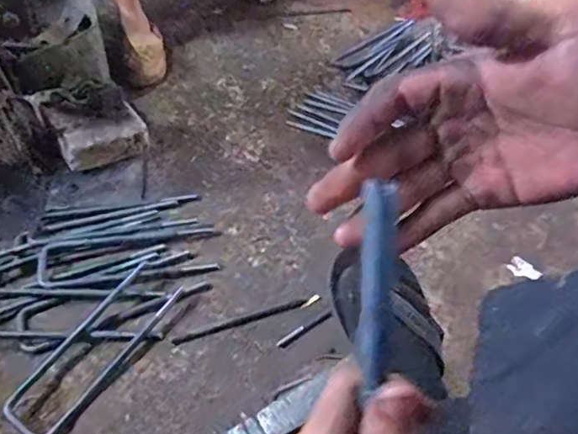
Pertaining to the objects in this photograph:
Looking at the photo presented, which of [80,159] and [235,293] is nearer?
[235,293]

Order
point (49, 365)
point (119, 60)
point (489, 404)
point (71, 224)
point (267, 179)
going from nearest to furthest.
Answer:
point (489, 404) → point (49, 365) → point (71, 224) → point (267, 179) → point (119, 60)

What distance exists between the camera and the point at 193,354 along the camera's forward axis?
103.1cm

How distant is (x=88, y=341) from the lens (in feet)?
3.41

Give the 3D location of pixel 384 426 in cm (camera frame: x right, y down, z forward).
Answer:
(3.9, 8.5, 22.5)

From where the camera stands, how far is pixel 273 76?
5.240ft

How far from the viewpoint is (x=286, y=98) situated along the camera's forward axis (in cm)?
152.8

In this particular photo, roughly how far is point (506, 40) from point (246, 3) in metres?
1.72

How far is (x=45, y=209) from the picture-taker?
1.22 m

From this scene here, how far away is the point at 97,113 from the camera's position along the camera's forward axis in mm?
1330

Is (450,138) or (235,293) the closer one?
(450,138)

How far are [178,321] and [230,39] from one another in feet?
3.30

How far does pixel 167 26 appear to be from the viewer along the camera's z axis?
5.690 ft

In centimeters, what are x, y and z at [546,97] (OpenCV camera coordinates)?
(11.7, -5.4, 25.0)

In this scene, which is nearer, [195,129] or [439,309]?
[439,309]

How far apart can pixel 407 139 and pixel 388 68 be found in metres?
1.39

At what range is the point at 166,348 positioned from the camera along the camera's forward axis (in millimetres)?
1041

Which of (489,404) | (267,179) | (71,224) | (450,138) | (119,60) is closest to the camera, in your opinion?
(450,138)

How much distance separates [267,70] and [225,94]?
162 millimetres

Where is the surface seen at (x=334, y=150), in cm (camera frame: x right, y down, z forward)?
(2.1, -3.1, 26.0)

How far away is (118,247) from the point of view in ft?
3.82

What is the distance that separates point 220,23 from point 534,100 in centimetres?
167.2

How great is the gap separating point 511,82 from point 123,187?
1148 millimetres
